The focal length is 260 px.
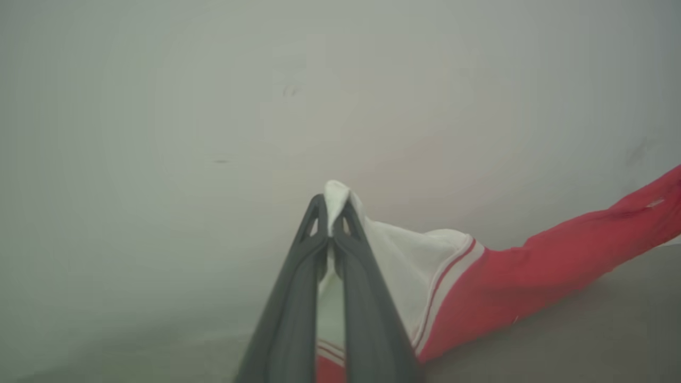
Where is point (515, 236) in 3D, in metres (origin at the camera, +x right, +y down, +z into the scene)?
(0.340, 0.105, 0.499)

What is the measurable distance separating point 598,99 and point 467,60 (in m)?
0.268

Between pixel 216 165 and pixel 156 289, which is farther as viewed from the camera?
pixel 156 289

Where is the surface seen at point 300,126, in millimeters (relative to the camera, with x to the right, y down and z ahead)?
(-58, -82, 371)

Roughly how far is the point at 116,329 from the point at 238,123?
0.402 metres

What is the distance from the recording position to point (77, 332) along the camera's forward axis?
40.5 cm

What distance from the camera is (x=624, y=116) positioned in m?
0.446

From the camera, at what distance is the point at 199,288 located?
1.424ft

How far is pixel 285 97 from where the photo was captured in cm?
35.6

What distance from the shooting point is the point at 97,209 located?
0.369 m

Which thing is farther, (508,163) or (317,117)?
(508,163)

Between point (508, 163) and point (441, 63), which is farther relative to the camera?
point (508, 163)

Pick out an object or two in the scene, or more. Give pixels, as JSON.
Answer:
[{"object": "garment", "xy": [558, 256]}]

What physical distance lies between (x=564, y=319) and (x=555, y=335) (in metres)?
0.036

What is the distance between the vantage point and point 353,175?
40.6 centimetres

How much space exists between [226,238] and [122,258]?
0.560 ft

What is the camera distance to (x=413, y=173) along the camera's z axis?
1.379ft

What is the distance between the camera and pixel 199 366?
251 mm
